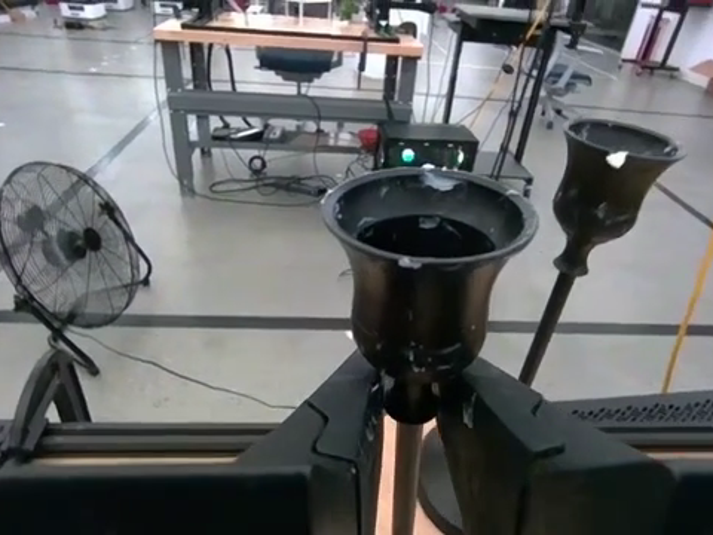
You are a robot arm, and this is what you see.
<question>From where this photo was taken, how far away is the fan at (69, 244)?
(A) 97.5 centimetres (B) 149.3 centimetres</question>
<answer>(B)</answer>
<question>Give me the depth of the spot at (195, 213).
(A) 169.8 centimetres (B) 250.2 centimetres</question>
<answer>(B)</answer>
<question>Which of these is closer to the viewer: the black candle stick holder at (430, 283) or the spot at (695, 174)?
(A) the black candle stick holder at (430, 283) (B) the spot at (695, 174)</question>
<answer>(A)</answer>
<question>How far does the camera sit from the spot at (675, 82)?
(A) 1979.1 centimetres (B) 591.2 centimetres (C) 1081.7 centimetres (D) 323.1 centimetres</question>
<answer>(B)</answer>
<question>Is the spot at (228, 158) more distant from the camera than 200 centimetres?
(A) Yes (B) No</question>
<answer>(A)</answer>
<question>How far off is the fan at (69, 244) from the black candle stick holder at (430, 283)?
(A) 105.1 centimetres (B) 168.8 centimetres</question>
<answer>(B)</answer>
